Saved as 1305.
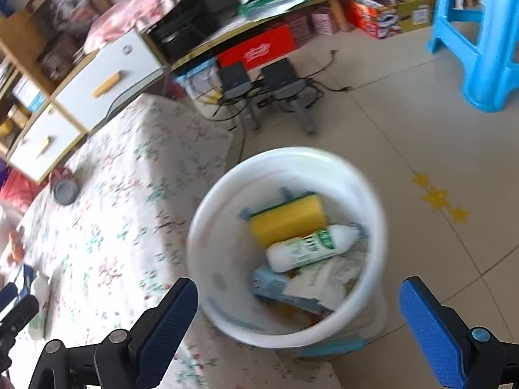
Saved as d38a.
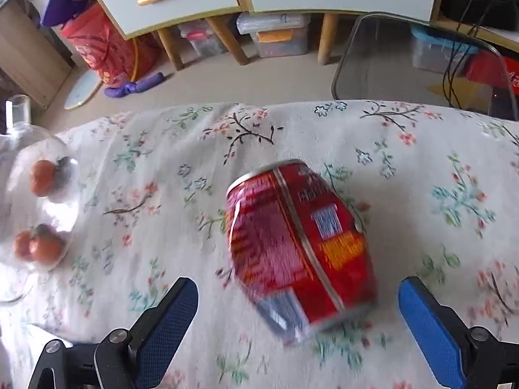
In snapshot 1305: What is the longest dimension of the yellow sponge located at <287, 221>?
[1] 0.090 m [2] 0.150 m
1
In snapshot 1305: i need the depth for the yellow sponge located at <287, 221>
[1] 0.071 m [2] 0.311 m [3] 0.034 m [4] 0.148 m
2
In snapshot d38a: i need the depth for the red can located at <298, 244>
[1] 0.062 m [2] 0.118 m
2
